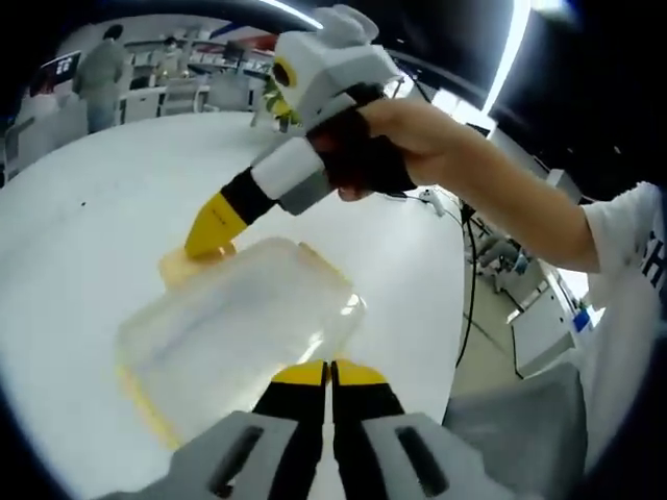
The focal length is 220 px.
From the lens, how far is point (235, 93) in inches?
68.34

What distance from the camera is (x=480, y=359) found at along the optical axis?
1.345 m

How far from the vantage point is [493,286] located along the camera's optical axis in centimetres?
235.4

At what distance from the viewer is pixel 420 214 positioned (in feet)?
2.123

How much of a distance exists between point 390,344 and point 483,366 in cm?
176.7

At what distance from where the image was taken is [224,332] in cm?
18.0

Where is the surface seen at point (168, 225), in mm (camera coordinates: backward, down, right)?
(-237, -44, -217)

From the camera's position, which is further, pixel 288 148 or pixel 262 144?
pixel 262 144

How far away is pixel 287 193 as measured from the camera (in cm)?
10.7

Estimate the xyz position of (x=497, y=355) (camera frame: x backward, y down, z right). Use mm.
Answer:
(-1452, 908, 1570)

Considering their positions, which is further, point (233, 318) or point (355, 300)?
point (355, 300)

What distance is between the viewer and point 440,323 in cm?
30.5

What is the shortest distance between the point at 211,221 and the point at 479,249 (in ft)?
9.851

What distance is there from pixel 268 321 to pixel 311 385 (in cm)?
14.0

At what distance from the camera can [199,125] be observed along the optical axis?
57.2cm

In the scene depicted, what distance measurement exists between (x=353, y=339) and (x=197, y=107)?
320.1 cm

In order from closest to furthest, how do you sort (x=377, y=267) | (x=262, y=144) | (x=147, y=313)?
(x=147, y=313)
(x=377, y=267)
(x=262, y=144)
